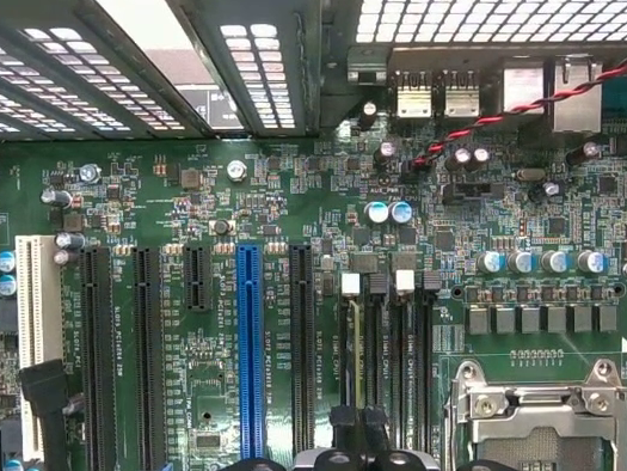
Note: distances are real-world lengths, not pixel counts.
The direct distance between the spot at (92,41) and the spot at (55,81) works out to 3.2 centimeters.
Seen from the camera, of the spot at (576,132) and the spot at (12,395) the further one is the spot at (12,395).
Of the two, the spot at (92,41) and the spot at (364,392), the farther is the spot at (364,392).
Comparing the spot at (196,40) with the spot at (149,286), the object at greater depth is the spot at (149,286).
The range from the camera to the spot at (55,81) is 12.7 centimeters.
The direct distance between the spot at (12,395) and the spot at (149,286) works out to 7.4 centimeters.
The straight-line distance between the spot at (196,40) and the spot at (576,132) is 13.2 centimeters.
